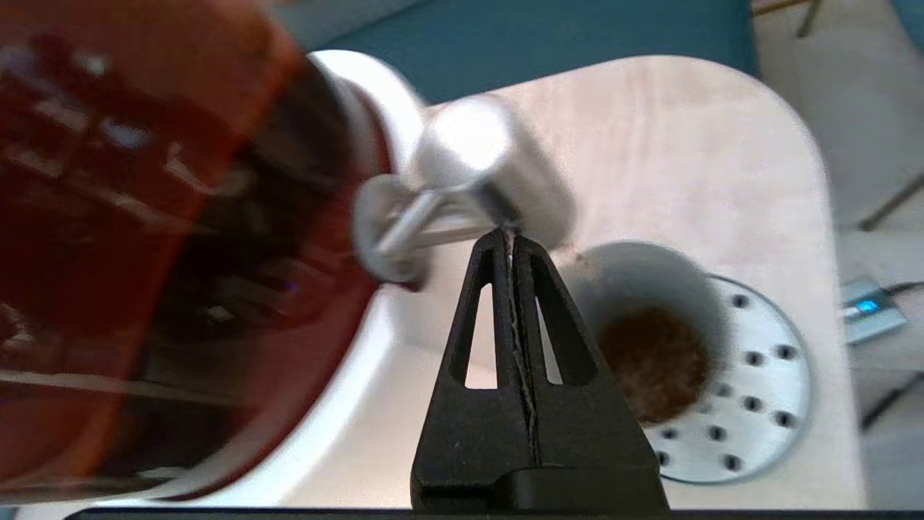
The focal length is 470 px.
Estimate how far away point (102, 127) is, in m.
0.106
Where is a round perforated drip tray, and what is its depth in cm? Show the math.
Location: (733, 434)
Edges: (701, 482), (777, 308)
Size in the image = √((777 - 701)² + (482 - 308)²) = 190 px
True size ≈ 10.4 cm
Distance = focal length × true size / size in the image = 470 × 10.4 / 190 = 25.7 cm
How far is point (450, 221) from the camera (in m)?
0.128
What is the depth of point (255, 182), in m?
0.131
